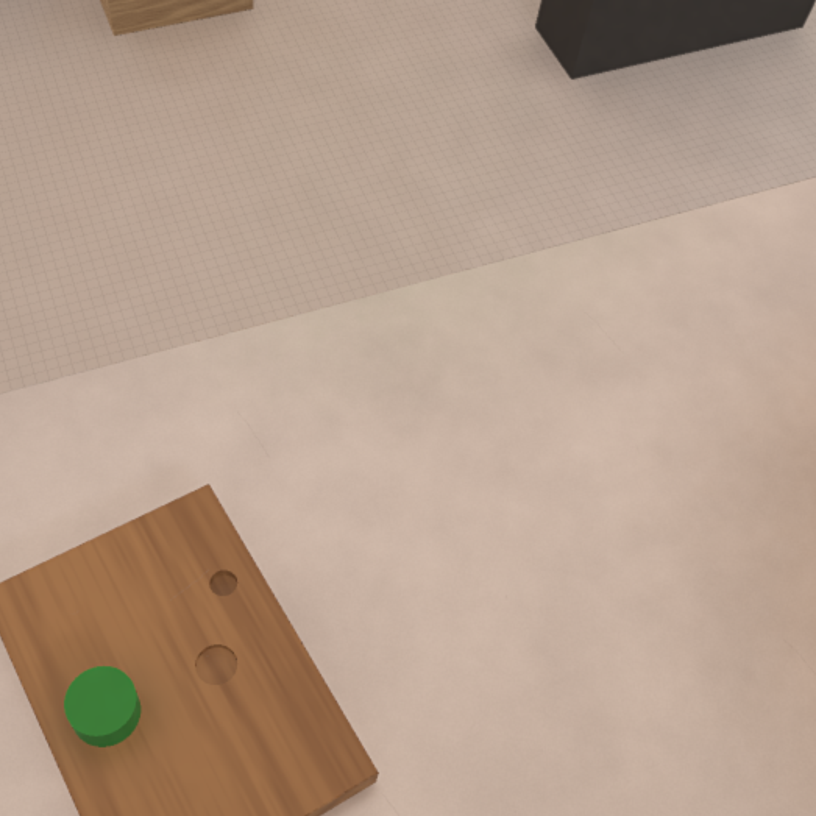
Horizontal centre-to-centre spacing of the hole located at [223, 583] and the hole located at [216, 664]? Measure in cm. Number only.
3.2

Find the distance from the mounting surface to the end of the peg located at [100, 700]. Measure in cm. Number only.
1.4

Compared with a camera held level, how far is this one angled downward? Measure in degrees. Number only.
57

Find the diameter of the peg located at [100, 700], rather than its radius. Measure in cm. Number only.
2.4

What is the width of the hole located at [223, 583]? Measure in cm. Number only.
1.1

